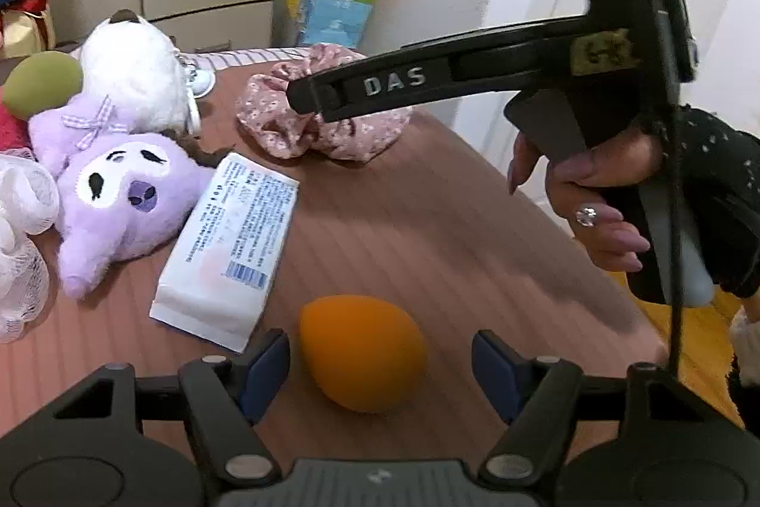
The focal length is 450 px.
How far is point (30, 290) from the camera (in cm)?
14.2
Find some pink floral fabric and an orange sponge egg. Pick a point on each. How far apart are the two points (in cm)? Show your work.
Pink floral fabric: at (287, 134), depth: about 24.2 cm
Orange sponge egg: at (363, 349), depth: about 15.0 cm
Gap across the image: about 10.6 cm
Depth gap = 24.2 - 15.0 = 9.2 cm
Total distance = sqrt(gap across the image^2 + depth gap^2) = sqrt(10.6^2 + 9.2^2) = 14.0 cm
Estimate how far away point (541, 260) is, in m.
0.240
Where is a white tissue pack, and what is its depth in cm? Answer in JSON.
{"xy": [214, 284], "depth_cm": 15.8}
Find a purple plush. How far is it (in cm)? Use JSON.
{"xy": [128, 190], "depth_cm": 17.5}
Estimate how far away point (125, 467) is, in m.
0.054
